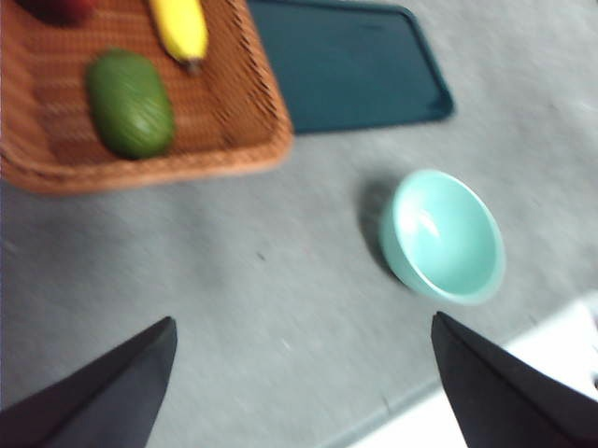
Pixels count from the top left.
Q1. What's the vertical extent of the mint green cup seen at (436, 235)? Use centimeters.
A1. It stands 5.6 cm high.

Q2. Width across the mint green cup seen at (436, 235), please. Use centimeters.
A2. About 12.4 cm.

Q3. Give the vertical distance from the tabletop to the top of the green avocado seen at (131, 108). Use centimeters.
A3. Its top is 6.3 cm up.

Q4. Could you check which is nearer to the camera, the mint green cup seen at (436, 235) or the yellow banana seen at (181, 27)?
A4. That's the yellow banana.

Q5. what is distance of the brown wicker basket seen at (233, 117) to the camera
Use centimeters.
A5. Roughly 35.6 cm from the viewpoint.

